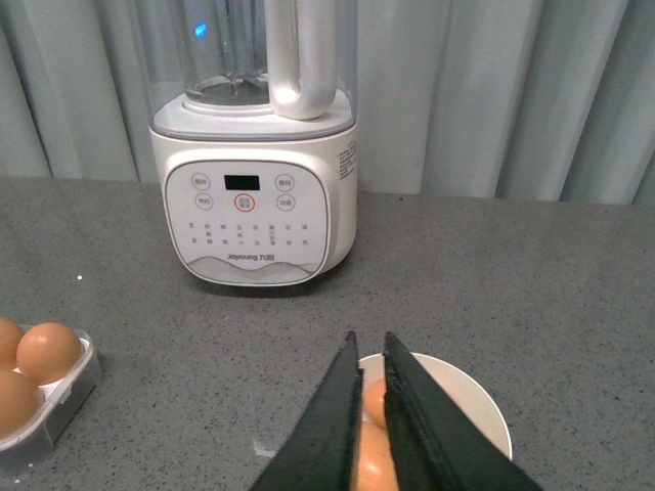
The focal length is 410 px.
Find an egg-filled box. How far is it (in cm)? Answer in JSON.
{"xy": [24, 449], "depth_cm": 26.8}
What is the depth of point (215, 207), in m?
0.36
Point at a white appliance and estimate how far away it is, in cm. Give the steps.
Position in the image: (253, 122)
Endpoints: (152, 143), (355, 142)
Apparent size = sqrt((355 - 152)**2 + (143 - 142)**2) = 203 px
Real size ~ 18.2 cm
Depth = focal length * real size / apparent size = 410 * 18.2 / 203 = 36.8 cm
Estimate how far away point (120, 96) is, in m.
0.60
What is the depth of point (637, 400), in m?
0.32
